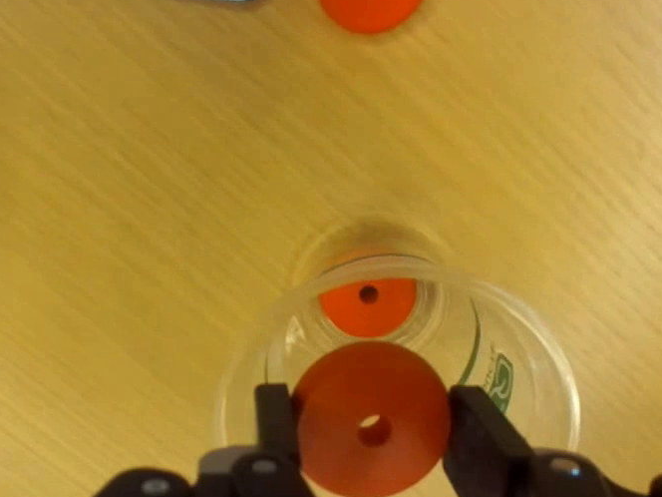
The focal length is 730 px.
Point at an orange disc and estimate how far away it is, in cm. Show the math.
Pixel: (371, 399)
Opposite edges: (364, 341), (381, 496)
Apparent size = √((381 - 364)² + (496 - 341)²) = 156 px
Actual size ≈ 3.7 cm
Depth = focal length × actual size / apparent size = 730 × 3.7 / 156 = 17.3 cm
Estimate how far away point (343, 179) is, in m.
0.277
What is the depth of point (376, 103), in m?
0.265
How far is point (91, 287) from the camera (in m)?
0.306
